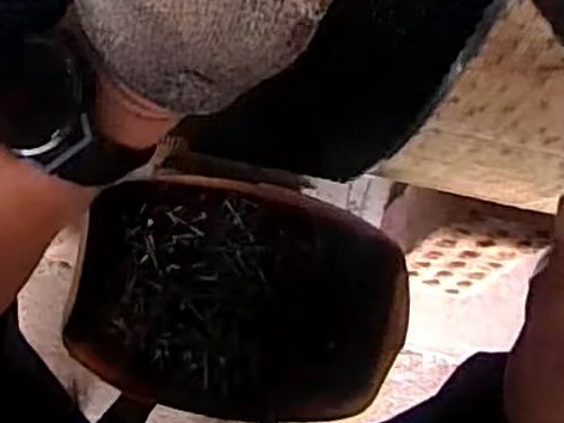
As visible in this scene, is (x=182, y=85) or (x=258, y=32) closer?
(x=258, y=32)

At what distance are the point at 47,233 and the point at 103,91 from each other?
73 mm

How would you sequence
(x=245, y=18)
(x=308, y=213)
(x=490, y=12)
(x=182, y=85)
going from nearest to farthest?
(x=245, y=18), (x=182, y=85), (x=490, y=12), (x=308, y=213)

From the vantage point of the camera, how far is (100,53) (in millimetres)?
291

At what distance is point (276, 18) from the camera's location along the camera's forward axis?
247 mm

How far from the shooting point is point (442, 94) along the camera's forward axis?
1.266ft

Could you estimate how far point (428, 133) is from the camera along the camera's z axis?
42.5cm

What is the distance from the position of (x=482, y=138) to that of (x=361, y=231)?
107 mm

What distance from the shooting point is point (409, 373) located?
96.3 cm

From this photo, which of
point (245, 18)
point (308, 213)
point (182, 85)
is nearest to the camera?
point (245, 18)

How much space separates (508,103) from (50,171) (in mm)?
221

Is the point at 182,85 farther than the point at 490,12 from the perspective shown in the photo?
No

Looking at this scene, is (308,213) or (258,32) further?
(308,213)

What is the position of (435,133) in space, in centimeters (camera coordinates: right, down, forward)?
(8.0, -4.1, 42.4)

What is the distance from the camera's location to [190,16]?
0.26 metres

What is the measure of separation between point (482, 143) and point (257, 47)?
20.5 cm

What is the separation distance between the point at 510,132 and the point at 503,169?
0.04 metres

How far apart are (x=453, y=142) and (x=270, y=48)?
193 millimetres

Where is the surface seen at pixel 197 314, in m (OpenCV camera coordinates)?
(-0.051, 0.062, 0.478)

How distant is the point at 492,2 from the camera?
33.5 centimetres

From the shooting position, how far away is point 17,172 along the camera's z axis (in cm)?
30.3

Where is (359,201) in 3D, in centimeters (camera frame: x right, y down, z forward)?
(9.0, -1.2, 93.6)

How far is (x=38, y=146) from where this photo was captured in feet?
0.97
